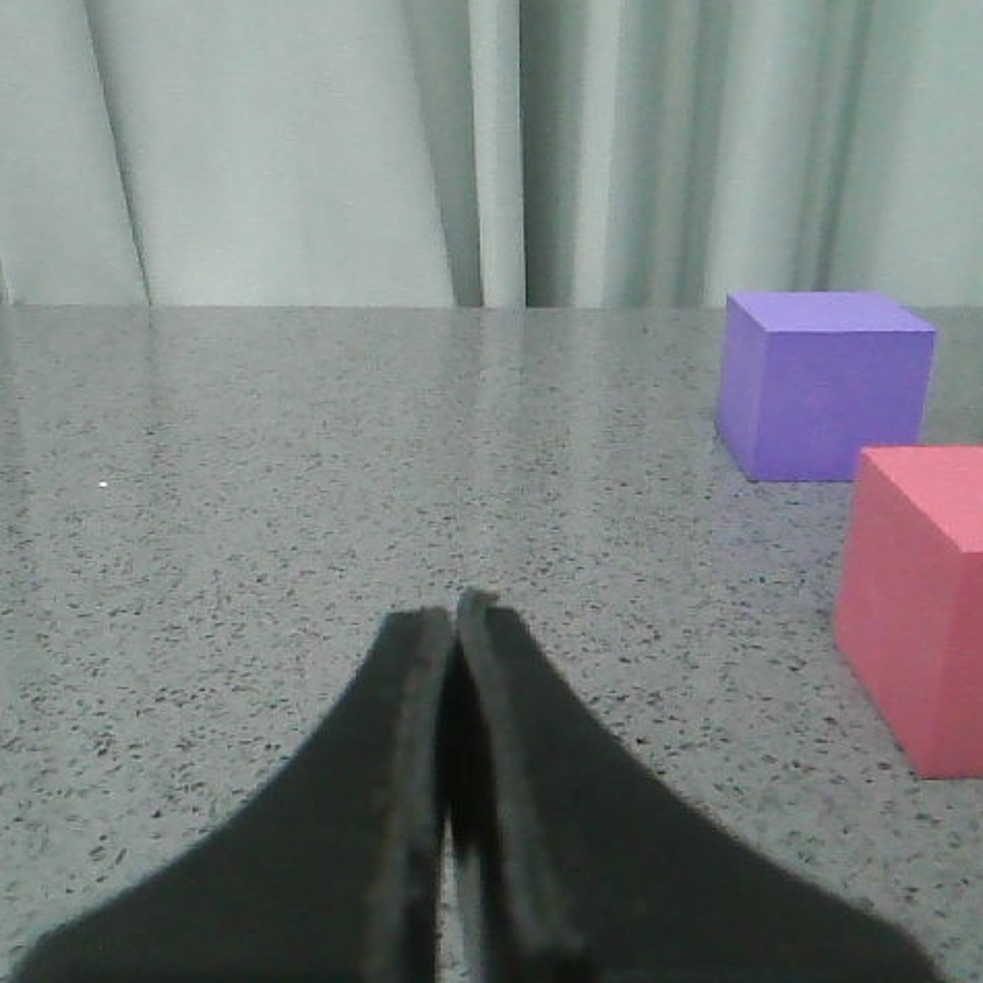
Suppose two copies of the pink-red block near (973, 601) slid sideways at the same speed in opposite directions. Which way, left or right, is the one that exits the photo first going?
Right

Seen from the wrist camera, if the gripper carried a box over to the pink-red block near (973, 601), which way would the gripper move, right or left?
Right

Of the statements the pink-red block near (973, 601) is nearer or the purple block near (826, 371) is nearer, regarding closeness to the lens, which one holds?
The pink-red block is nearer

